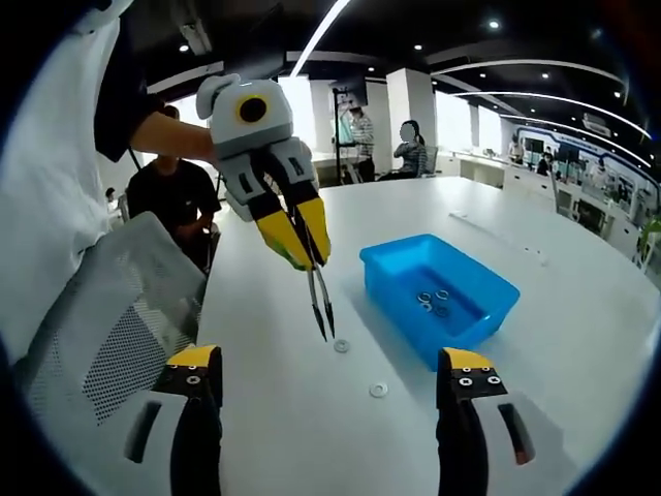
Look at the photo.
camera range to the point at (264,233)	0.145 m
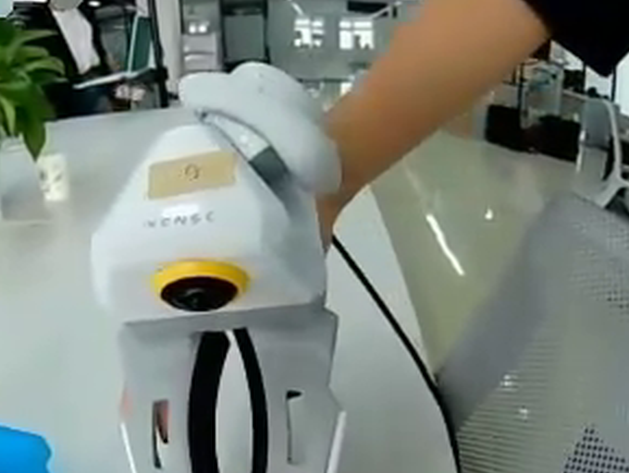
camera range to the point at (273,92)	0.135 m
